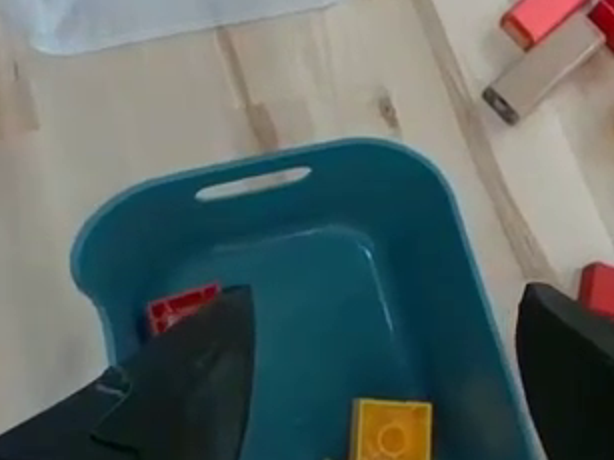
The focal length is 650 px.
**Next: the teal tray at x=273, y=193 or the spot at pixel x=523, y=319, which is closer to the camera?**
the spot at pixel x=523, y=319

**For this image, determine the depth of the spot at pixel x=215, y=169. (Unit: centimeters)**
24 centimeters

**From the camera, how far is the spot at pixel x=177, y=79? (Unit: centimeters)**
34 centimeters

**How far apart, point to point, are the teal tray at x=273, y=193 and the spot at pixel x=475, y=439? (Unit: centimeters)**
13 centimeters

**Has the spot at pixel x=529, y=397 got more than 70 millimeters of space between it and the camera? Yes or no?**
yes

